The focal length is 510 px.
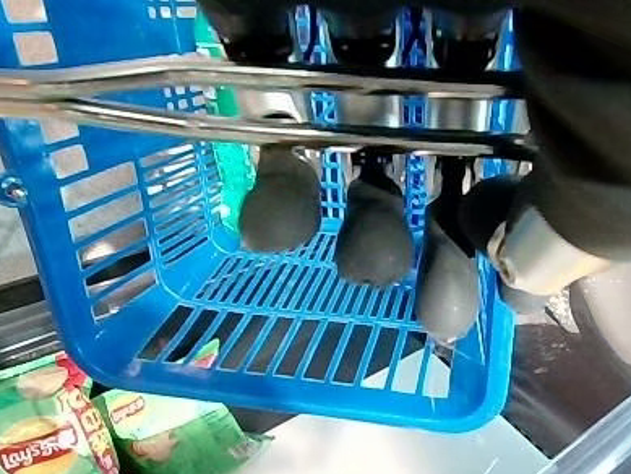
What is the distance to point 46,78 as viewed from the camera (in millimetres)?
131

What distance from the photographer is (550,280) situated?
100 mm

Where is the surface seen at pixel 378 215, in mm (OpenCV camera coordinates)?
(15, -5, 124)

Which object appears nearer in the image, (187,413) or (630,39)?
(630,39)

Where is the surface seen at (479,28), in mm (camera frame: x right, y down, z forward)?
(34, -42, 105)

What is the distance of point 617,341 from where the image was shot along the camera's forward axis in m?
0.785

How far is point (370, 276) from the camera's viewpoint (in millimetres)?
122

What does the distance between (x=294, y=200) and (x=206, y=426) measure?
58.9 centimetres

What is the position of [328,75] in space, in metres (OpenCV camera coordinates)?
(0.003, -0.033, 0.109)

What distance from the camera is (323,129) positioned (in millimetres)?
118

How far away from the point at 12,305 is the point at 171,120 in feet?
2.141

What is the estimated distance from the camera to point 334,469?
0.717m

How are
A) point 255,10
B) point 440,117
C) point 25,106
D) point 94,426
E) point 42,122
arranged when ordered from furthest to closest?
point 94,426, point 42,122, point 25,106, point 440,117, point 255,10

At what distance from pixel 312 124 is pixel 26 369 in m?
0.548

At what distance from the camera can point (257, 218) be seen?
0.121 m

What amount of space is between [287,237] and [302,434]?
71.0cm

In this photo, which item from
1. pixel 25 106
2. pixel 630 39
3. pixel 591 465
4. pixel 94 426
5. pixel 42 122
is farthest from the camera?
pixel 94 426

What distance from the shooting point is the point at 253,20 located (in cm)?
10.1

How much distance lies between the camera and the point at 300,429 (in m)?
0.770

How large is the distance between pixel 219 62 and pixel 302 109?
0.020 metres

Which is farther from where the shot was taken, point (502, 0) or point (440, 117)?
point (440, 117)

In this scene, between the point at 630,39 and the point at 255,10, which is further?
the point at 255,10
